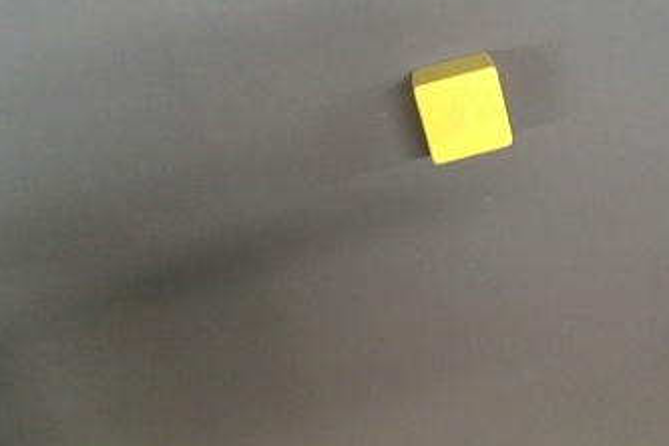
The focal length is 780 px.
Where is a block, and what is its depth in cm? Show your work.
Pixel: (461, 111)
Edges: (450, 60), (474, 155)
Apparent size = sqrt((474 - 450)^2 + (155 - 60)^2) = 98 px
Real size ≈ 6.1 cm
Depth = focal length * real size / apparent size = 780 * 6.1 / 98 = 48.6 cm
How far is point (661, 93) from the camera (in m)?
0.513
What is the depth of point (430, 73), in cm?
48.2
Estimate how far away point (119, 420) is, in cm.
59.0
